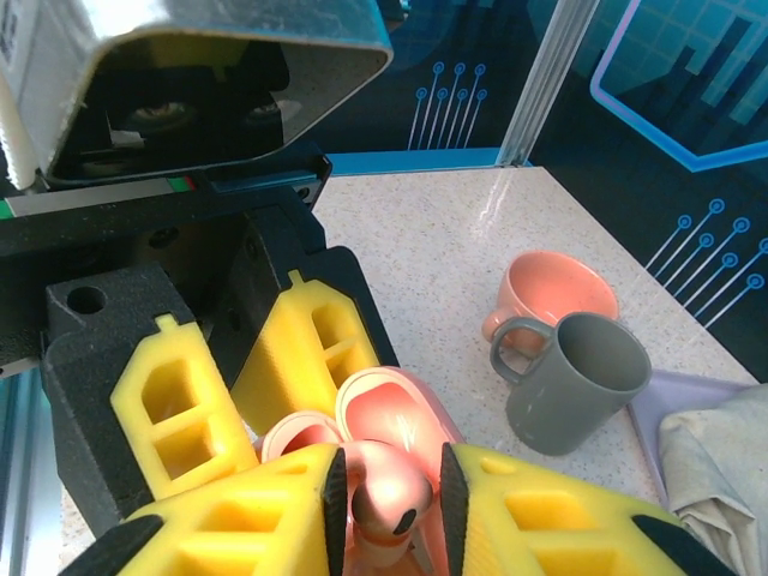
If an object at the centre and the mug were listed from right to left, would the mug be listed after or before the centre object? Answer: Before
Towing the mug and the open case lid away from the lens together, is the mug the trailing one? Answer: No
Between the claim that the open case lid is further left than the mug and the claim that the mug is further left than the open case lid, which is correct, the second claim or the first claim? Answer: The first claim
